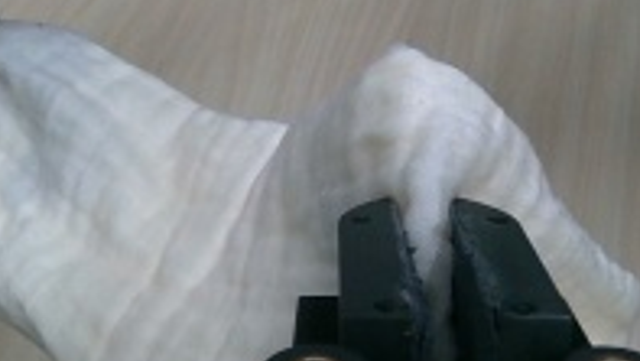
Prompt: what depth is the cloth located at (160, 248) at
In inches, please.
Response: 6.5in from the camera.

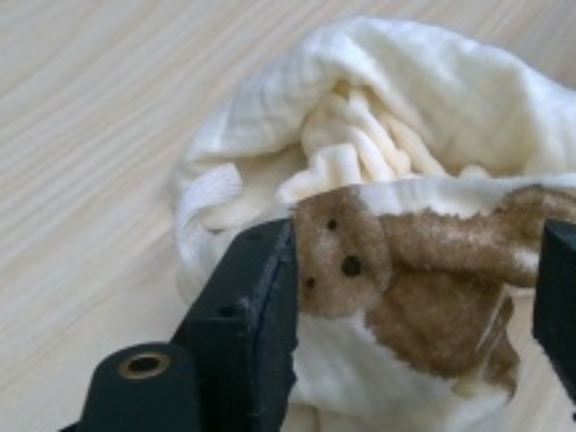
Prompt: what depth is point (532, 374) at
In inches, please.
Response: 6.6in from the camera.

